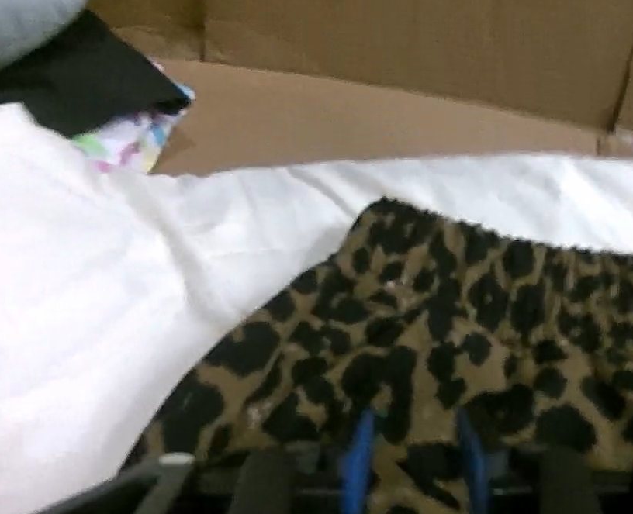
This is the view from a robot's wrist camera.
Measured from the camera, the surface at (370, 150) is 32.3 centimeters away.
The distance from the camera to the surface at (18, 5) is 25.8 centimeters.
The distance separating the surface at (209, 439) and the surface at (67, 490) is roughly 5.6 centimeters.
Seen from the camera, the surface at (33, 24) lies at a depth of 27.0 centimeters.
The estimated depth of the surface at (67, 490) from the camera is 16.5 centimeters.
The range from the camera to the surface at (347, 264) is 20.6 centimeters.
The distance from the camera to the surface at (209, 439) is 16.1 centimeters.
